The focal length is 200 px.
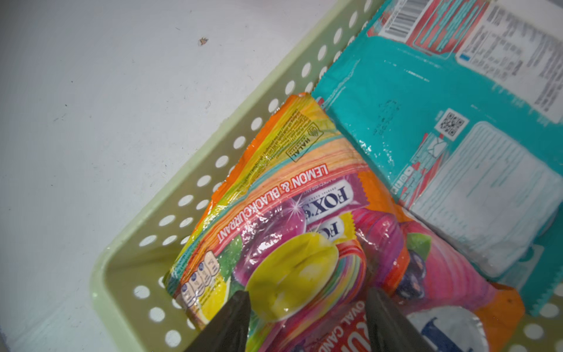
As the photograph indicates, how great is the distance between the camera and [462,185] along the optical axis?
0.107 meters

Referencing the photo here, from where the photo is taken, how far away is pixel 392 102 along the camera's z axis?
121 millimetres

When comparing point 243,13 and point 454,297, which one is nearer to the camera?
point 454,297

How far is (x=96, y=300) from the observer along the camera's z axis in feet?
0.318

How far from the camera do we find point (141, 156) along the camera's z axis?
0.655 feet

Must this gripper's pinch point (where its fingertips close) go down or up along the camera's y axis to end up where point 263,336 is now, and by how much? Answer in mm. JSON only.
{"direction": "down", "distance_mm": 19}

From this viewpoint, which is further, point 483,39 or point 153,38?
point 153,38

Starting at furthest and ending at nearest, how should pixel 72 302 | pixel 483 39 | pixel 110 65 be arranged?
1. pixel 110 65
2. pixel 72 302
3. pixel 483 39

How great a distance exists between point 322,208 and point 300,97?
6.5cm

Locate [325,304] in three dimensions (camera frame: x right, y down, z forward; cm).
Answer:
(1.5, 5.6, 9.7)

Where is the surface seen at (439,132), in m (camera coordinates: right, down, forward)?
(0.083, -0.027, 0.112)

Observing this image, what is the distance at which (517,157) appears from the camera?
0.103 meters

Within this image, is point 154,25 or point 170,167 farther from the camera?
point 154,25

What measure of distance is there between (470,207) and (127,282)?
0.189 meters

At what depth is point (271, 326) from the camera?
3.80 inches

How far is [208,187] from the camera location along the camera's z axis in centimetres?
12.6

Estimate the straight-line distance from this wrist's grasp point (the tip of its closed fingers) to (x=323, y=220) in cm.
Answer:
3.5

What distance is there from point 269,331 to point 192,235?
67mm

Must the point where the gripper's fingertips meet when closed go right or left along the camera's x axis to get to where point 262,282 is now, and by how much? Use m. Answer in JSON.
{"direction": "left", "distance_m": 0.021}

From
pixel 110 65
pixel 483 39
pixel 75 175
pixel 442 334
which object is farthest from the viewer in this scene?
pixel 110 65

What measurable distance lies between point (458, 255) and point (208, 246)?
0.439 feet

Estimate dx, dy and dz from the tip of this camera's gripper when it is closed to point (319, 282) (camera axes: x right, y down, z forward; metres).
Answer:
(0.007, -0.006, 0.002)

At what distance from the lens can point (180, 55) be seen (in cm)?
21.8

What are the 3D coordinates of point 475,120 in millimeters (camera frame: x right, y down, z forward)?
(101, -33, 110)

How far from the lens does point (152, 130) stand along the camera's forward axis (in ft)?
0.669

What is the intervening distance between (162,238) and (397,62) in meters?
0.181

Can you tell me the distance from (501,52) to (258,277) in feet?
0.585
